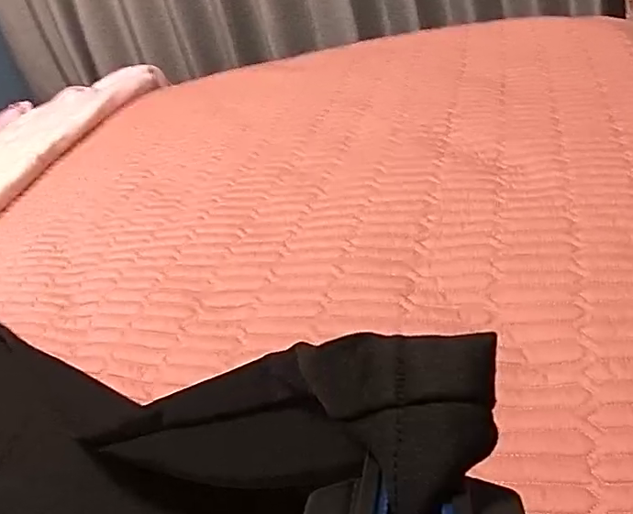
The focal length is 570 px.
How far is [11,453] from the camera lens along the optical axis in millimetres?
411

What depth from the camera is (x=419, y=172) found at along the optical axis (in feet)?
1.969

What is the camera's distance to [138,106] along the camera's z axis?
1.211 meters

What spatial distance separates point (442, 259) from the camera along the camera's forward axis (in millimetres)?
476

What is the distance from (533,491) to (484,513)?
23.4 cm

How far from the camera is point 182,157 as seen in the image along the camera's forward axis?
0.864 meters

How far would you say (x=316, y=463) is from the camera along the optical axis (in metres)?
0.150

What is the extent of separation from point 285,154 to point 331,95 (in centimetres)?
19.0

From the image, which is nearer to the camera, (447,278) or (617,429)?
(617,429)

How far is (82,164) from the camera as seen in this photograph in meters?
1.016

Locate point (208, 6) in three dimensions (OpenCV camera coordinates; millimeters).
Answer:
(-354, -768, 1624)

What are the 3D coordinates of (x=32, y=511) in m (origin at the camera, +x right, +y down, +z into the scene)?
(-0.222, 0.183, 0.360)

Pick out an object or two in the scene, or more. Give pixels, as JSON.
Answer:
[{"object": "hem", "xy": [417, 377]}]

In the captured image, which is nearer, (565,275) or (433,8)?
(565,275)

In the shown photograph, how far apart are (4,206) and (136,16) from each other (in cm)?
102.5

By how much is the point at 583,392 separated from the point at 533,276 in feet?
0.404

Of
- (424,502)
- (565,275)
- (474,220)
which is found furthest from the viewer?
(474,220)

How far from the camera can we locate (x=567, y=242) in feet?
1.456
